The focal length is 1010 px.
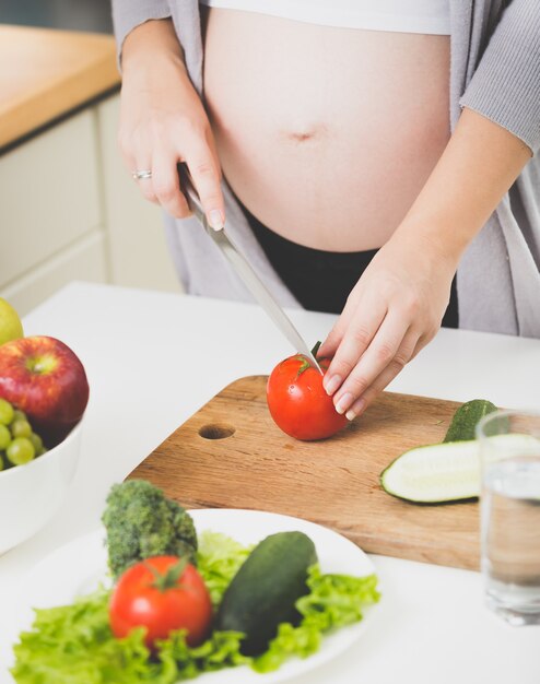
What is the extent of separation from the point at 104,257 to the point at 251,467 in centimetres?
144

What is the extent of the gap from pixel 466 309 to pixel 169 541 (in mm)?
762

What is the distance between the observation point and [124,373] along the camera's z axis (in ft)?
4.33

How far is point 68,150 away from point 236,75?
2.97ft

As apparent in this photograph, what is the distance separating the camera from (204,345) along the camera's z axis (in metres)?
1.39

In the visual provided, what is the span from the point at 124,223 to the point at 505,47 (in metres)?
1.42

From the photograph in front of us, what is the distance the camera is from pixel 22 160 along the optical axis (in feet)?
6.75

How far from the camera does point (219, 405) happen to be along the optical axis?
119cm

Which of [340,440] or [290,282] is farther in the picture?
[290,282]

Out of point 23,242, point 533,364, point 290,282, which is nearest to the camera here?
point 533,364

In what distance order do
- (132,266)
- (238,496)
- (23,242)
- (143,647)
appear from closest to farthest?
(143,647) → (238,496) → (23,242) → (132,266)

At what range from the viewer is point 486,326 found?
1.47 metres

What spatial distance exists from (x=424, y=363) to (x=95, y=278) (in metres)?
1.23

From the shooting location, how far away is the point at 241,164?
4.76 ft

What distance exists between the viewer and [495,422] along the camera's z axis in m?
0.81

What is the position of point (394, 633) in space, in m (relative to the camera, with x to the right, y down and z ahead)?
(0.10, 0.24, 0.82)

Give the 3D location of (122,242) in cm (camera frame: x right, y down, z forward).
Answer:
(-36, -24, 247)

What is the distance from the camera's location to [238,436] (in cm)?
112

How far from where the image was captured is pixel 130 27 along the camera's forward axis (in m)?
1.49

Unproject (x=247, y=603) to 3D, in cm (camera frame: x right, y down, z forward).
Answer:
(-2, 20, 76)

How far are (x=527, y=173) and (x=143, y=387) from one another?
578 millimetres

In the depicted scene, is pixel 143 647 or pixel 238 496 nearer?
pixel 143 647

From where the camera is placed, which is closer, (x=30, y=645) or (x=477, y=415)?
(x=30, y=645)
